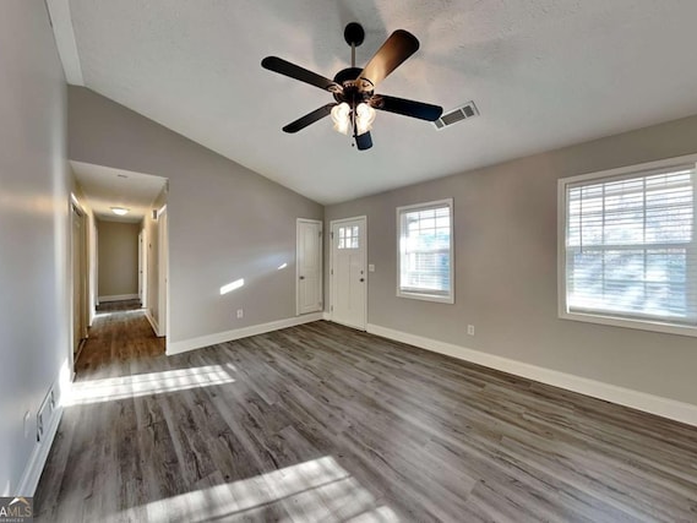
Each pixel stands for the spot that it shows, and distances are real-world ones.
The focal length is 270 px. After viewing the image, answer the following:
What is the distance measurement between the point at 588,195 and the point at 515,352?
1.76 metres

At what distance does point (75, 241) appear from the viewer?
3.57 m

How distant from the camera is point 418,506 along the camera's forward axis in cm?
147

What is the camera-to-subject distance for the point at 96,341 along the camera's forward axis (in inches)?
167

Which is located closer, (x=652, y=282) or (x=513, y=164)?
(x=652, y=282)

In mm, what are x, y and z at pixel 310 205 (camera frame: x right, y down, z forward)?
(-742, -1100, 5332)

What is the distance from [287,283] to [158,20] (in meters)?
3.70

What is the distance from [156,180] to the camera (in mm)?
3727

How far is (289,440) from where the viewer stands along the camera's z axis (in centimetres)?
199

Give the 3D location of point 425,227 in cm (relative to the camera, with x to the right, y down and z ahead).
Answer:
(112, -50, 396)

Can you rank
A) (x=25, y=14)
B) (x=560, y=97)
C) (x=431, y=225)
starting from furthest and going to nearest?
1. (x=431, y=225)
2. (x=560, y=97)
3. (x=25, y=14)

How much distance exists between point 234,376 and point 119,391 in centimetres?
106

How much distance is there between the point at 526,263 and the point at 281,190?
12.7 ft

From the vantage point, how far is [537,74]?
2018 millimetres

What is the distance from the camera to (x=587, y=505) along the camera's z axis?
1.48 metres

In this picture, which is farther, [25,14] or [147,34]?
[147,34]

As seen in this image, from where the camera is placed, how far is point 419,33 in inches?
72.3

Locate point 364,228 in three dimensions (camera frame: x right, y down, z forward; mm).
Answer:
(278, -574, 4756)

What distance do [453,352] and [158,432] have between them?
3.20 meters

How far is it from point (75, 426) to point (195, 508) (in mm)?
1493

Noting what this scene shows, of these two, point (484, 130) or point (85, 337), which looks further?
point (85, 337)

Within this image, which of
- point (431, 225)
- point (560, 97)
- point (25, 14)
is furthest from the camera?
point (431, 225)

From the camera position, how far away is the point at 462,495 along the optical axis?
153cm
